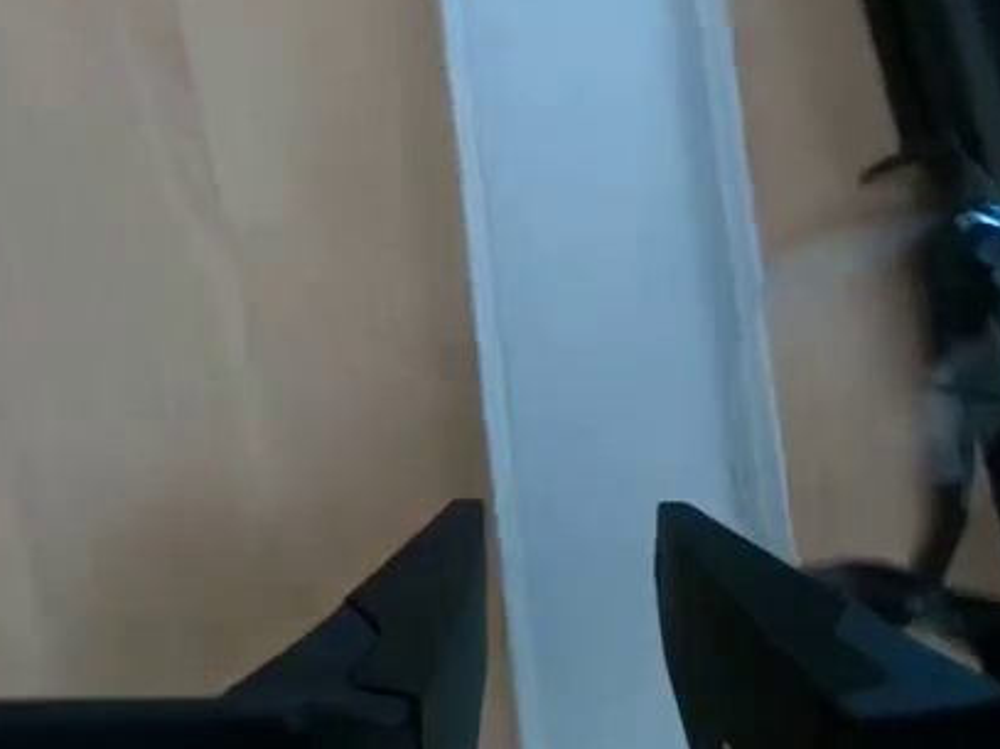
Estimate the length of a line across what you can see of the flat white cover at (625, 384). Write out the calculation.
True size ≈ 5.5 cm
Edges: (482, 399), (767, 370)
Size in the image = √((767 − 482)² + (399 − 370)²) = 286 px
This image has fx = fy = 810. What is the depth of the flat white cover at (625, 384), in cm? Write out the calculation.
Distance from the camera = focal length × true size / size in the image = 810 × 5.5 / 286 = 15.6 cm
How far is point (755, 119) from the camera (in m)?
0.157
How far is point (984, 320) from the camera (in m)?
0.145
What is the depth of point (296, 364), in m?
0.144
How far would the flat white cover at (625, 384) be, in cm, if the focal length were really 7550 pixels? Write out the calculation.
Distance from the camera = focal length × true size / size in the image = 7550 × 5.5 / 286 = 145.2 cm
